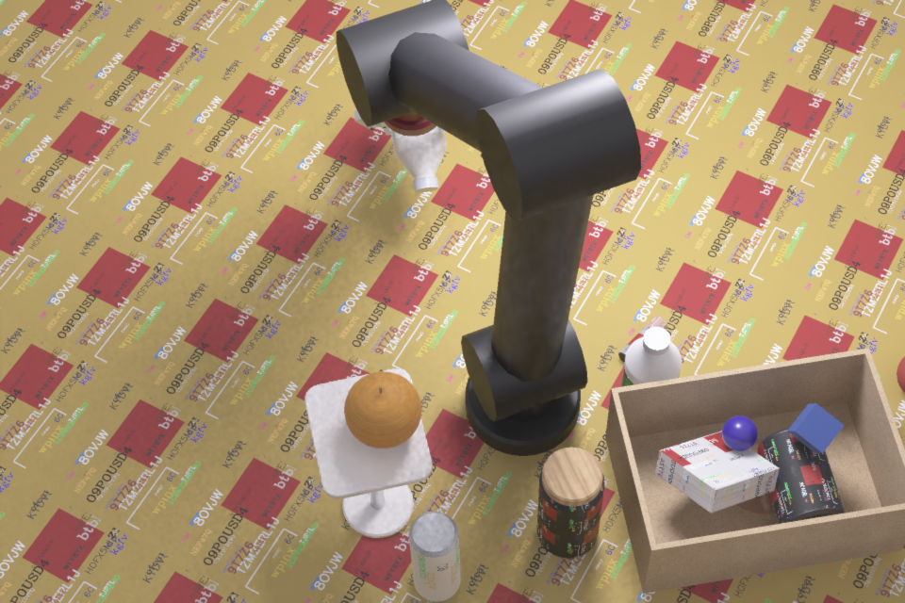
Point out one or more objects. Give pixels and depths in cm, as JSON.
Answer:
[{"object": "block", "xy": [815, 428], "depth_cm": 181.1}, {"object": "jar", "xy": [569, 502], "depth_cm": 174.6}]

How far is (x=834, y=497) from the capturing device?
182.4 cm

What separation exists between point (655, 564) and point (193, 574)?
52.4cm

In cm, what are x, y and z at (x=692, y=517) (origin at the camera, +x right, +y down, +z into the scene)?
(27.6, 24.9, 189.0)

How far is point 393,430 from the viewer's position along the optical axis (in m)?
1.69

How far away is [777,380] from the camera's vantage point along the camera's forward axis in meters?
1.89

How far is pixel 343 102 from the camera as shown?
7.323ft

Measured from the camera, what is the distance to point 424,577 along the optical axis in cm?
178.8

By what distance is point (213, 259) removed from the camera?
2100 mm

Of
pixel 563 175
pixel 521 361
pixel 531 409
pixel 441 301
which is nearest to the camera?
pixel 563 175

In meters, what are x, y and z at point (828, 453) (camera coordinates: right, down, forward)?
(0.442, 0.179, 1.930)

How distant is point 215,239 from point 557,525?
62.1 cm

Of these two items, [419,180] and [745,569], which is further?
[419,180]

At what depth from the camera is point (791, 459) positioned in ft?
6.05

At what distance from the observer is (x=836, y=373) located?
6.221 ft

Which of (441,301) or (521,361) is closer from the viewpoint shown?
(521,361)

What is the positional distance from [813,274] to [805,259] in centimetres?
2.4

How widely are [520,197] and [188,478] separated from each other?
0.71 m
